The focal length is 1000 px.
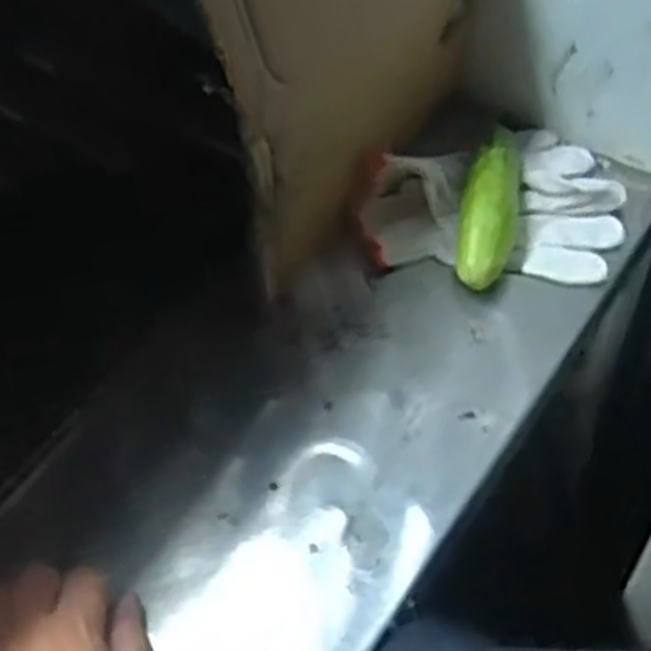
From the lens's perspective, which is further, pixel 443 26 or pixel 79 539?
pixel 443 26

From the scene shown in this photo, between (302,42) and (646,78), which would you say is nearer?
(302,42)

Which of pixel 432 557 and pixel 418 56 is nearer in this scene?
pixel 432 557

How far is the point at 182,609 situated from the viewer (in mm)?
544

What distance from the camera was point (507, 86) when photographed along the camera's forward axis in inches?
29.36

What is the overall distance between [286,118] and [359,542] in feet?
0.799

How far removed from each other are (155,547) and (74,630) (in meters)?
0.079

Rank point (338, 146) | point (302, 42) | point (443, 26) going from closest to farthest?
point (302, 42)
point (338, 146)
point (443, 26)

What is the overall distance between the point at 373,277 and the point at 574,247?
142 mm

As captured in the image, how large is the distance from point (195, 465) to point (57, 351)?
20.5 cm

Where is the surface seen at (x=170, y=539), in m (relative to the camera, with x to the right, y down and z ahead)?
(-0.088, 0.122, 0.566)

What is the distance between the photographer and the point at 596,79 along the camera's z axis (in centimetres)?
70.4

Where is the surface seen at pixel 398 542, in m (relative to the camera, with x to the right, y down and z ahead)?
(0.042, 0.125, 0.565)

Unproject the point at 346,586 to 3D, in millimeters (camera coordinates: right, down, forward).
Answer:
(12, 146, 549)

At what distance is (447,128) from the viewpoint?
0.775 metres

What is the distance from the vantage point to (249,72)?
1.701 feet

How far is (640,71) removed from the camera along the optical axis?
68.1 cm

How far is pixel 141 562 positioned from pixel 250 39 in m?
0.287

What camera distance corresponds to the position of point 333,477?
1.932 feet

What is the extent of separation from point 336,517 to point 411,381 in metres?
0.106

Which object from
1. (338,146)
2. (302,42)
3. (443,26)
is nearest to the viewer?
(302,42)

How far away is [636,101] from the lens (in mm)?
697

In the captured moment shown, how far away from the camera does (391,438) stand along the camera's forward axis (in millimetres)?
603
